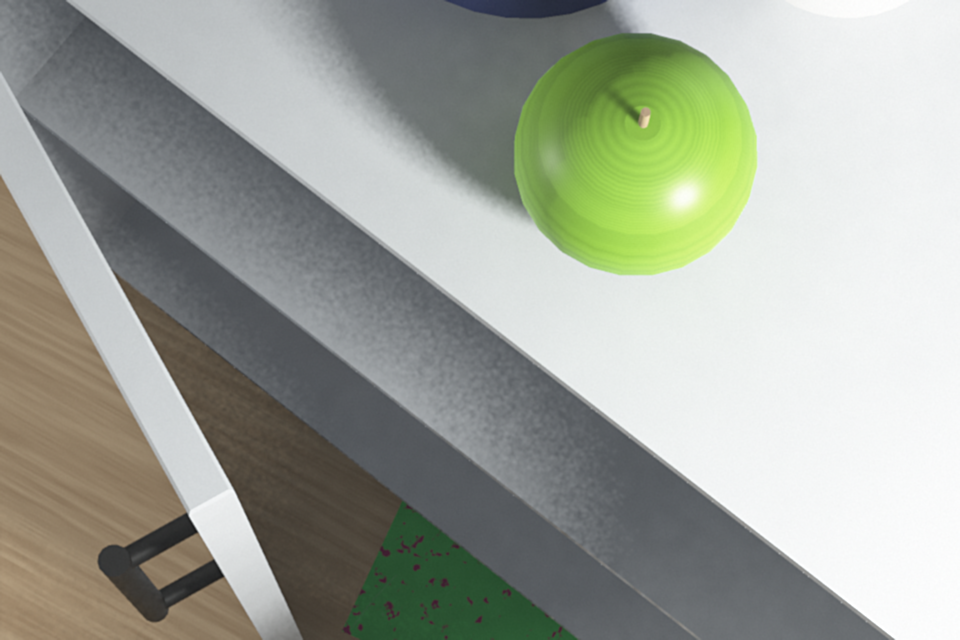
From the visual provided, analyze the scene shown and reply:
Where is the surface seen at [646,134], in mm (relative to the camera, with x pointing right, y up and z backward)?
(43, 48, -738)

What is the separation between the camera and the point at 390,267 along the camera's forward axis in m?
1.036

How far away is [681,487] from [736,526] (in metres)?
0.024

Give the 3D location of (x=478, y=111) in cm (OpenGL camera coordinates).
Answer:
(0.0, 5.9, -80.2)

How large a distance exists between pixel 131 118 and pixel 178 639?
0.296 m

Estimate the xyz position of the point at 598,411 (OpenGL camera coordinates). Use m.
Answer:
(0.033, -0.025, -0.787)

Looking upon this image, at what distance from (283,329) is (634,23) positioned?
493mm

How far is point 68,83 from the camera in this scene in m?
1.050

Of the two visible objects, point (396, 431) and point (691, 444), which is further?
point (396, 431)

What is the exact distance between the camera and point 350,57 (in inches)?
31.68

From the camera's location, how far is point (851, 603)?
773mm

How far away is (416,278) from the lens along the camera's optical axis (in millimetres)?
1036

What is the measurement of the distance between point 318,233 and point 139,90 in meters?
0.086

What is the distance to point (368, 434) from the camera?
49.79 inches

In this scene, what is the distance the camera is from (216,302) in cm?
127.7

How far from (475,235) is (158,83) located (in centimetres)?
29.0

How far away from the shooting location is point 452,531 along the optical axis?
1.256 meters

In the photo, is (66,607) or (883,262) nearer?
(883,262)

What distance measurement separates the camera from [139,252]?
1281 millimetres
